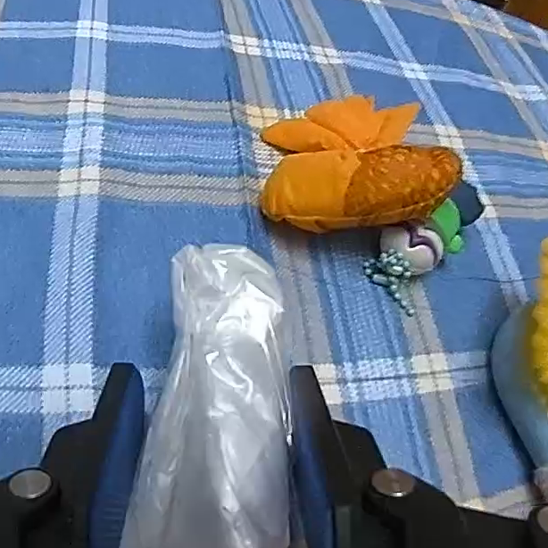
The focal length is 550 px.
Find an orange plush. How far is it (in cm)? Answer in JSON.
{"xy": [347, 175], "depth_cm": 15.0}
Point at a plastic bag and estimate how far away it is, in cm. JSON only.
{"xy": [208, 517], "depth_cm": 9.3}
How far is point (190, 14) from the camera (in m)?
0.24
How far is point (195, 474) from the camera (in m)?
0.10
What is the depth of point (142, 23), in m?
0.23
